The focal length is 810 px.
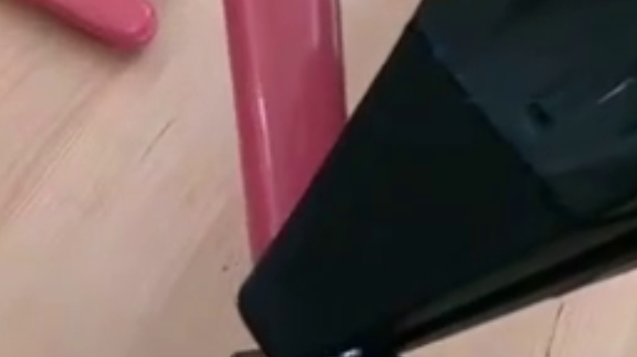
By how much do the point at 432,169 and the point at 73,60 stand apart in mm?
173

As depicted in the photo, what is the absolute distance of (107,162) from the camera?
22.7 centimetres

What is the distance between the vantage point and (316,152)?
4.15 inches

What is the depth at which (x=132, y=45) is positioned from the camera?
9.54 inches

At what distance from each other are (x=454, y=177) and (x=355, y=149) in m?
0.012

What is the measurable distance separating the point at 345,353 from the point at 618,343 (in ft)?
0.682

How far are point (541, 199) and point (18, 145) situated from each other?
0.171m

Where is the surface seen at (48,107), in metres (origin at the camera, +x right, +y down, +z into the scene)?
(-0.077, -0.020, 0.226)

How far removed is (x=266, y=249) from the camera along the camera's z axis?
98 mm

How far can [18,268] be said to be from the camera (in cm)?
20.3

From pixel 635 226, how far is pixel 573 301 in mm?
197

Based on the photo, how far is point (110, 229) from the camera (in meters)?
0.218

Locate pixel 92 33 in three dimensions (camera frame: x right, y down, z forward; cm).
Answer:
(-6.7, -4.3, 23.8)

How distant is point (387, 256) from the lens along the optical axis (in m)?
0.090

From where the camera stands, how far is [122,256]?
0.217 metres

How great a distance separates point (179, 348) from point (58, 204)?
0.052m

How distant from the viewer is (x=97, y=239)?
0.708 feet

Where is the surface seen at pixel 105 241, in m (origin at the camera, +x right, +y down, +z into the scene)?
(-0.059, 0.017, 0.216)
